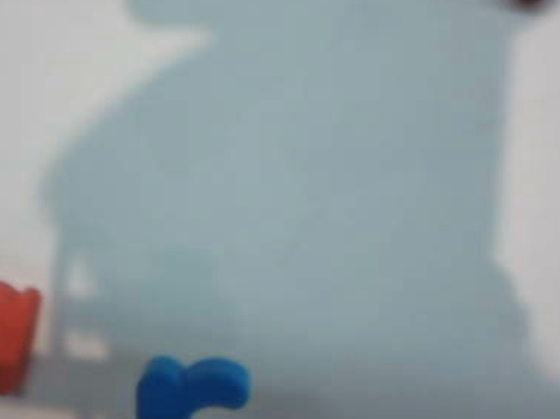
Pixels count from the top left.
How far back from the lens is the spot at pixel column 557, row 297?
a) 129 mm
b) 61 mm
a) 129 mm

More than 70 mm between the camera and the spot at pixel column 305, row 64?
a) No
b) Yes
b) Yes

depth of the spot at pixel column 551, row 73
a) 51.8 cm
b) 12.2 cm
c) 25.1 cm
b) 12.2 cm

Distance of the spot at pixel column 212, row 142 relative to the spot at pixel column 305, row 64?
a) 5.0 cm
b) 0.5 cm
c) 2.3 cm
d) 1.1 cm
c) 2.3 cm

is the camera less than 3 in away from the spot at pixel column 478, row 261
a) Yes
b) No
b) No

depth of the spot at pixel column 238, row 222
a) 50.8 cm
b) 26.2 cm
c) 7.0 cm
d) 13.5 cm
d) 13.5 cm

